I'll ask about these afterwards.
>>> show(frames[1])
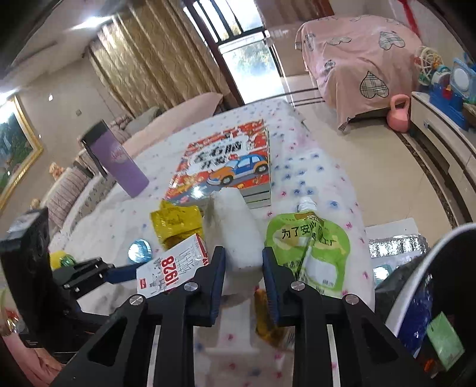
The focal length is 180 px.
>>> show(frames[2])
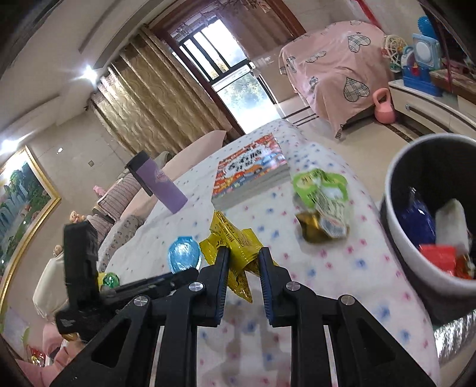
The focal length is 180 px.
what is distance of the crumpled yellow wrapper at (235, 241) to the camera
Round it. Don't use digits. twelve centimetres
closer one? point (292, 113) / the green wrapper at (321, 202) the green wrapper at (321, 202)
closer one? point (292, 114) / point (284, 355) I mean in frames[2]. point (284, 355)
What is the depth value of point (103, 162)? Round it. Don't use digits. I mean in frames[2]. two hundred thirty-one centimetres
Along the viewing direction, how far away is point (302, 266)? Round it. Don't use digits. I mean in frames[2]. eighteen centimetres
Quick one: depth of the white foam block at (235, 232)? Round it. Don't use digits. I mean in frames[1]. twelve centimetres
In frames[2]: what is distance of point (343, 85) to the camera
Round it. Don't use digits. ninety-one centimetres
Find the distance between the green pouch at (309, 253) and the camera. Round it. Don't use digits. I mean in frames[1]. thirteen centimetres
